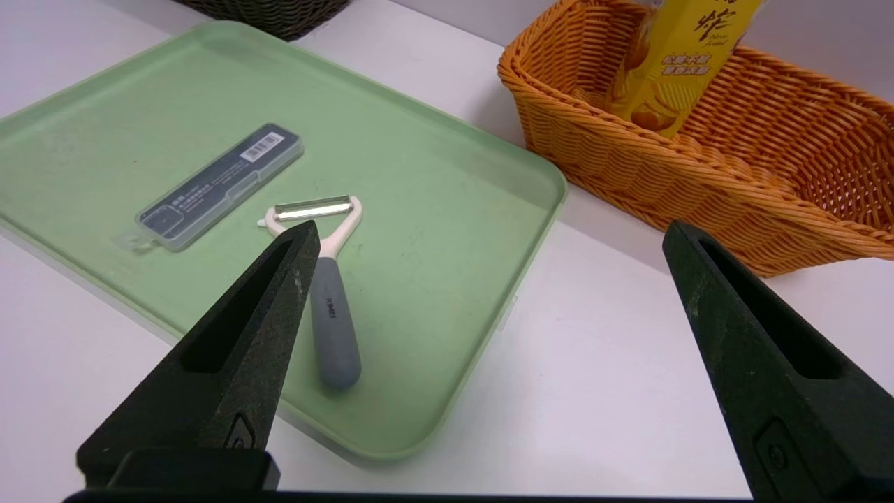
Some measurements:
To grasp the case seen at (224, 185), what opening width is needed?
A. 3.7 cm
B. 5.9 cm
C. 2.3 cm
=> A
Please, the length of the case seen at (224, 185)?
A. 12.4 cm
B. 23.7 cm
=> A
Could you tell me how far apart the peeler seen at (332, 307) and the orange basket seen at (629, 168) really are?
A. 14.0 cm
B. 22.7 cm
=> B
